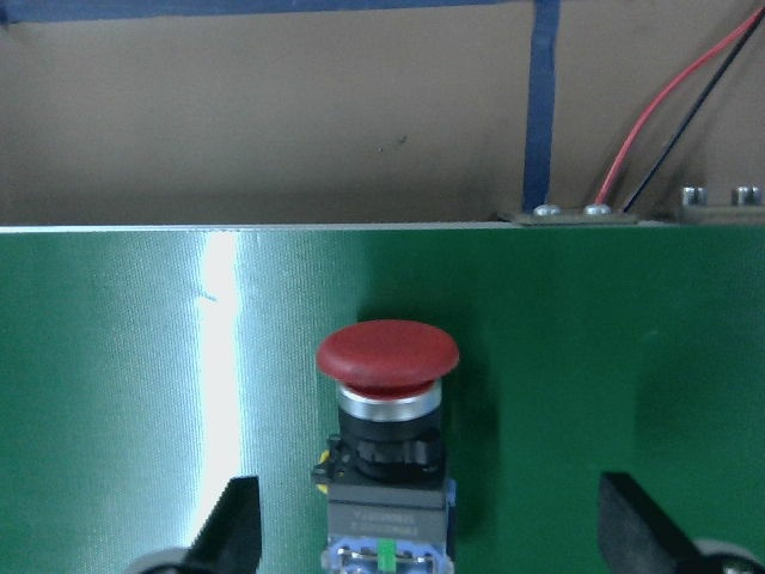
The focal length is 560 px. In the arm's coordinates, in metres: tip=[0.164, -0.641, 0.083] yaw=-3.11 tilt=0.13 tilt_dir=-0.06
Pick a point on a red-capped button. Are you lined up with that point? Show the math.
Red-capped button: at (386, 358)
Spot straight below the gripper: (425, 487)
Gap right in the image ≈ -0.010 m
Gap up in the image ≈ 0.040 m
Image right, in the arm's axes = (cos(yaw), sin(yaw)) = (cos(-3.11), sin(-3.11)) = (-1.000, -0.032)
Image up, in the arm's axes = (-sin(yaw), cos(yaw)) = (0.032, -1.000)
Move = gap right * image right + gap up * image up = -0.010 * (-1.000, -0.032) + 0.040 * (0.032, -1.000) = (0.011, -0.040) m
Target = tip + move = (0.164, -0.641) + (0.011, -0.040) = (0.175, -0.681) m
Length of the move = sqrt(0.011^2 + (-0.040)^2) = 0.041 m
Lined up (within 0.02 m)? 0.041 >= 0.02, so no
